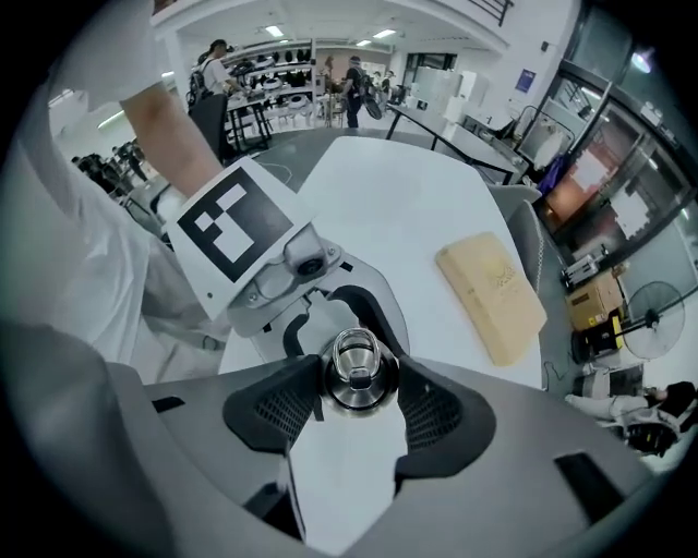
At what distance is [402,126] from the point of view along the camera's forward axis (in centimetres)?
244.3

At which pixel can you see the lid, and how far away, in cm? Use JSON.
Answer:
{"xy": [353, 367], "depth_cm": 8.7}

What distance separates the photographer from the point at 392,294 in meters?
0.146

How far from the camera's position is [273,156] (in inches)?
73.74

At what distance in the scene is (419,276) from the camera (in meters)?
0.278

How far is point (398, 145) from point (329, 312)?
0.686 meters

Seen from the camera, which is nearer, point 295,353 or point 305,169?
point 295,353

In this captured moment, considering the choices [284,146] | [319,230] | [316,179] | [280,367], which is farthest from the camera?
[284,146]

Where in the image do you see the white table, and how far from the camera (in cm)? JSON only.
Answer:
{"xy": [414, 207], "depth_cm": 36.0}

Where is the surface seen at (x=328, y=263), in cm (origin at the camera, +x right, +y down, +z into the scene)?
(-2.2, -1.2, 13.0)

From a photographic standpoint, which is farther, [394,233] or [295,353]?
[394,233]

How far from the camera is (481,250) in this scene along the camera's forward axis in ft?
0.862

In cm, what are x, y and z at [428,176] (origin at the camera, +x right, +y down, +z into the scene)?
(22.1, -31.7, 44.0)

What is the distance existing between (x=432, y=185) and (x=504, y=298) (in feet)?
1.173

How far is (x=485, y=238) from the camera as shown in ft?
0.912

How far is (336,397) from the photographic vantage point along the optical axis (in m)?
0.087

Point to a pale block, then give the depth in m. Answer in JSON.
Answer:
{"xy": [491, 294], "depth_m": 0.225}

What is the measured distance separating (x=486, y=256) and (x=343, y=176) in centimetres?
39.6

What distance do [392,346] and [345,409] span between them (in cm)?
7.1

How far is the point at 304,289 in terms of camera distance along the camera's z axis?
0.425ft
